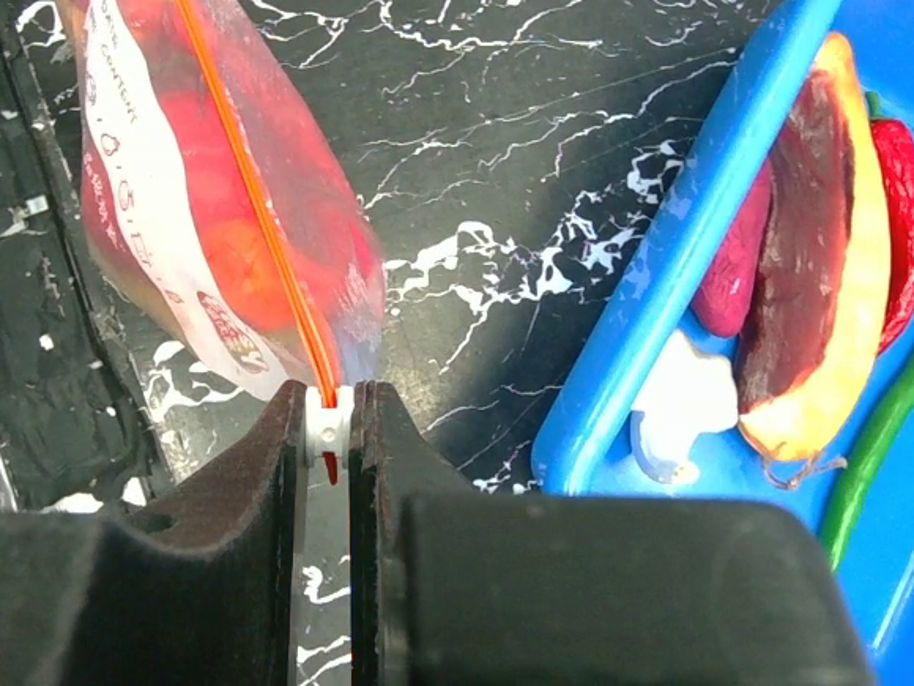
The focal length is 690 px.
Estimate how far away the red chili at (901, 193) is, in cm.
40.8
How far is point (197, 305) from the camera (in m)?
0.172
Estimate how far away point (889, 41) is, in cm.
40.2
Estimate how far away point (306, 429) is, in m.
0.118
